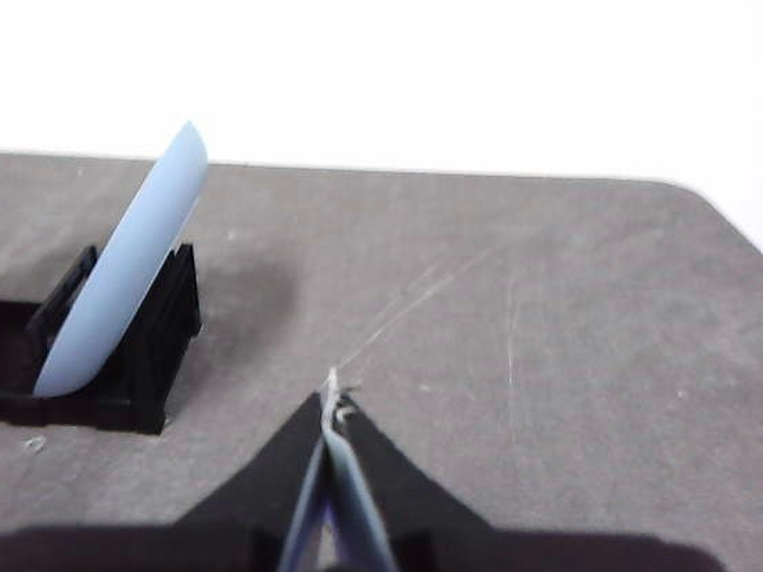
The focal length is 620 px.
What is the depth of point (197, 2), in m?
0.689
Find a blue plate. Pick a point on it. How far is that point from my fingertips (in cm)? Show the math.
Where the fingertips would meet: pixel (330, 407), depth ≈ 13.4 cm
Blue plate: pixel (126, 276), depth ≈ 31.8 cm
Forward = object depth − fingertip depth = 31.8 − 13.4 = 18.4 cm
Right of the fingertips ≈ -10.4 cm
Down from the fingertips ≈ -3.1 cm
Distance = √(forward² + right² + down²) = √(18.4² + (-10.4)² + (-3.1)²) = 21.4 cm
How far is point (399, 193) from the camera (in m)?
0.732
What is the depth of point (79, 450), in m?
0.394
